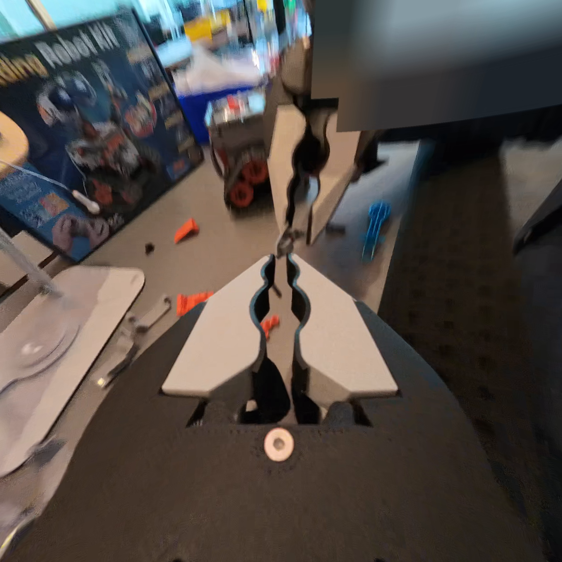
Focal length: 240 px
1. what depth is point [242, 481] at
~1.7 in.
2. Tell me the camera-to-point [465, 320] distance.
~7.2 in.
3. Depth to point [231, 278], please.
~11.3 in.
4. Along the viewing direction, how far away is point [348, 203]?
~13.0 in.
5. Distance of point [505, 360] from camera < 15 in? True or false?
True.
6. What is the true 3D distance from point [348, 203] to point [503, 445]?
~11.2 in.
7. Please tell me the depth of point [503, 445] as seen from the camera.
~5.4 in.
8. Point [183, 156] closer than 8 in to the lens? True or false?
False.
